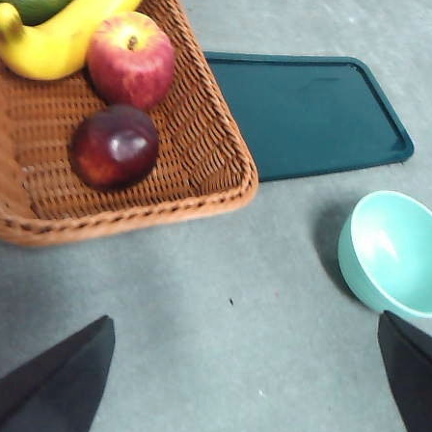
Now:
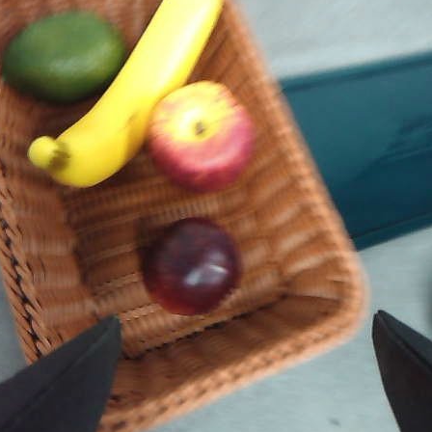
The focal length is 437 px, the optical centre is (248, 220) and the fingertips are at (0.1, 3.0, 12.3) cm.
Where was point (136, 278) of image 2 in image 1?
[64, 165]
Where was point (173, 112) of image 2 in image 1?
[111, 26]
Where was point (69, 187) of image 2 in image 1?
[15, 85]
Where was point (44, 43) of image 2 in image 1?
out of view
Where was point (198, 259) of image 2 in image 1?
[123, 126]
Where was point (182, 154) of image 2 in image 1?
[115, 56]
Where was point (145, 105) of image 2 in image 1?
[88, 28]
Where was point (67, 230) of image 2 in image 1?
[7, 119]
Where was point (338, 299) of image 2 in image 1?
[234, 182]
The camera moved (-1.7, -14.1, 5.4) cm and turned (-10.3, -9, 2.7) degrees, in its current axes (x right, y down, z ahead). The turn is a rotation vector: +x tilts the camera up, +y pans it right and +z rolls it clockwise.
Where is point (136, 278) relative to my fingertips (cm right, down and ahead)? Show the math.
In image 1: (64, 165)
Lens distortion: small
Corrected for the turn = (64, 165) rotated by (10.3, 9, -2.7) degrees = (131, 95)
Parallax in y = 95 - 278 = -183 px
Pixels from centre = 95 - 220 = -125 px
Depth = (focal length × move down - pixels from centre × move ahead) / parallax = (437 × (-14.1) - (-125) × 5.4) / (-183) = (-6161.7 - (-675)) / (-183) = -5486.7 / (-183) = 30.0 cm
Right of the camera = (x - centre x) × depth / focal length = (136 - 248) × 30.0 / 437 = -7.7 cm
Down from the camera = (y - centre y) × depth / focal length = (278 - 220) × 30.0 / 437 = 4.0 cm
Offset = (right, down, depth) - fingertips = (-7.7, 4.0, 30.0) - (0.1, 3.0, 12.3) = (-7.8, 1.0, 17.7) cm
Between the fingers? no
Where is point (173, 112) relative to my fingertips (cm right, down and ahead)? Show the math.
In image 1: (111, 26)
Lens distortion: small
Corrected for the turn = (111, 26) rotated by (10.3, 9, -2.7) degrees = (162, -61)
Parallax in y = -61 - 112 = -173 px
Pixels from centre = -61 - 220 = -281 px
Depth = (focal length × move down - pixels from centre × move ahead) / parallax = (437 × (-14.1) - (-281) × 5.4) / (-173) = (-6161.7 - (-1517.4)) / (-173) = -4644.3 / (-173) = 26.8 cm
Right of the camera = (x - centre x) × depth / focal length = (173 - 248) × 26.8 / 437 = -4.6 cm
Down from the camera = (y - centre y) × depth / focal length = (112 - 220) × 26.8 / 437 = -6.6 cm
Offset = (right, down, depth) - fingertips = (-4.6, -6.6, 26.8) - (0.1, 3.0, 12.3) = (-4.7, -9.6, 14.5) cm
Between the fingers? no
